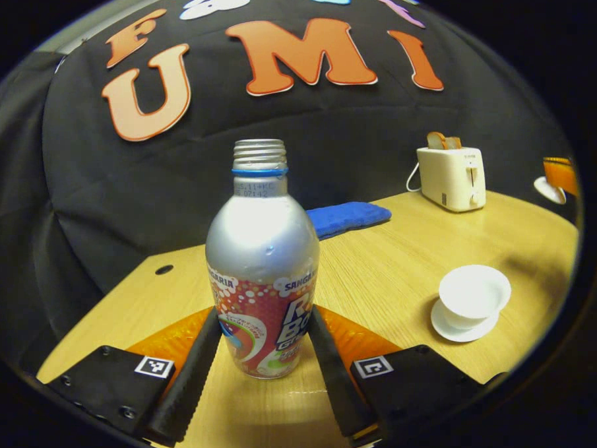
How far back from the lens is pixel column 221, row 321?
Roughly 102 mm.
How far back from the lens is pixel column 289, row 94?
Roughly 457 mm.
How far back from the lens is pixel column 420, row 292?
Roughly 225 mm.
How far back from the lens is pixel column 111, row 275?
Roughly 527 mm.
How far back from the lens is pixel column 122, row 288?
Roughly 373 mm.
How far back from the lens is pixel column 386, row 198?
Roughly 612 mm.
